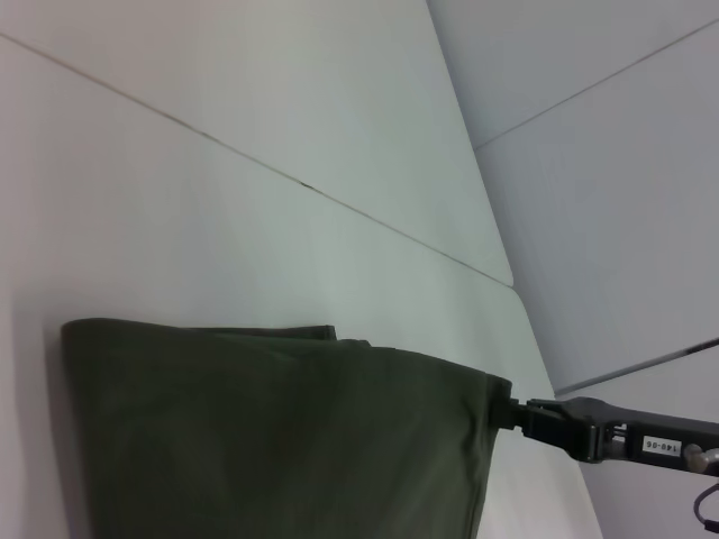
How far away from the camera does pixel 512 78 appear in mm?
1000

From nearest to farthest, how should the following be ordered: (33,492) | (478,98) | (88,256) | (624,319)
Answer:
(33,492), (88,256), (624,319), (478,98)

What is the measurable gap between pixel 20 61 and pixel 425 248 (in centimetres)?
44.0

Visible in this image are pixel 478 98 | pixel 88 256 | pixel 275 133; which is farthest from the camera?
pixel 478 98

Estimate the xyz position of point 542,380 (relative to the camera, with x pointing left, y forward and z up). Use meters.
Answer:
(-0.236, 0.855, -0.132)

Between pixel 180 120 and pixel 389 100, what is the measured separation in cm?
39.1

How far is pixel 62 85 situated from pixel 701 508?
790 mm

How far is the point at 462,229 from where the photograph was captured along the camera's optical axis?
831mm

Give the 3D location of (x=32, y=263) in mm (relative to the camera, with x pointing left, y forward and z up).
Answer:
(143, 309, 5)

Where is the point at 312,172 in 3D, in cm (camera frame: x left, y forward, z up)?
(3.2, 56.5, 8.4)

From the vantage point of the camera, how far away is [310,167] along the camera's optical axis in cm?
56.6

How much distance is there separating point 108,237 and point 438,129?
0.624m

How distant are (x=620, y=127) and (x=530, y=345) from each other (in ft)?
1.022

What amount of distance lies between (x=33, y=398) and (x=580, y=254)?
2.509 feet

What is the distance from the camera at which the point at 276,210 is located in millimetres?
497

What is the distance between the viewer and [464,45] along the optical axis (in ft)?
3.447

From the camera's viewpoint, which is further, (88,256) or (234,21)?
(234,21)

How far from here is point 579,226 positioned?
91.6cm

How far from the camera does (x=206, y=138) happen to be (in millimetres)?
457

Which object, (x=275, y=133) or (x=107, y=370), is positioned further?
(x=275, y=133)

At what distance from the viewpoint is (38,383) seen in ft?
0.948

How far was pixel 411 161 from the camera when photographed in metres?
0.776

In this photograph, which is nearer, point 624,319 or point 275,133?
point 275,133
